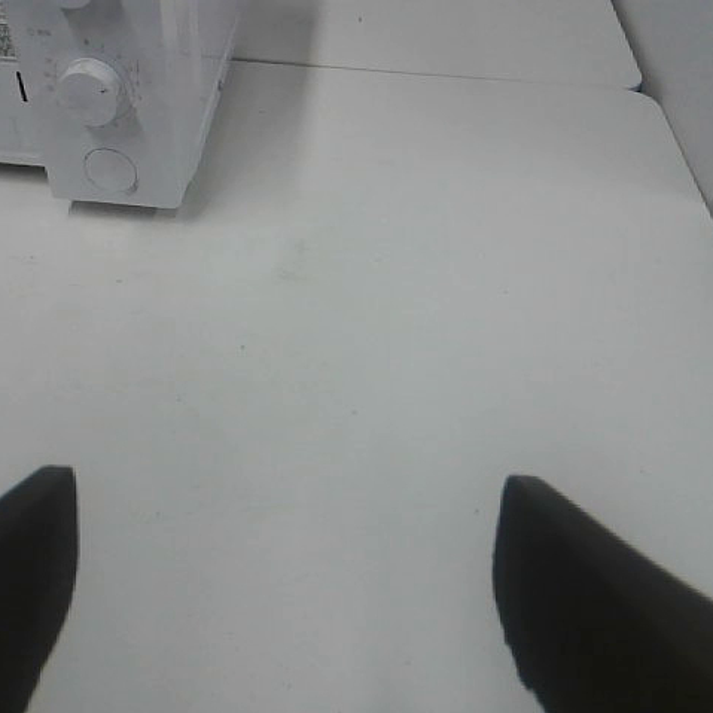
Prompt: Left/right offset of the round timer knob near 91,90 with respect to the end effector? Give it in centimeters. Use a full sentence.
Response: The sideways correction needed to align the end effector with the round timer knob near 91,90 is 11.4 centimeters left.

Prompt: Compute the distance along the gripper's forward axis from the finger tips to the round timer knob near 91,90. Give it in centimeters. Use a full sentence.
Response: The approach-axis offset between the TCP and the round timer knob near 91,90 is 36.7 centimeters.

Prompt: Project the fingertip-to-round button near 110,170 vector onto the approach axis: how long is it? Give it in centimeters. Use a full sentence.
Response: Counting only the direction the gripper points, the round button near 110,170 is ahead of the jaw tips by 41.2 centimeters.

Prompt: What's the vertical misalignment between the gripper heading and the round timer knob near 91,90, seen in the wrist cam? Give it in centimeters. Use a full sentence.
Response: Relative to where the jaws point in the wrist view, the round timer knob near 91,90 is 4.7 centimeters up.

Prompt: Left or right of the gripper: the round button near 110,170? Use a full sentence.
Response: In the photo, the round button near 110,170 is found to the left of the gripper.

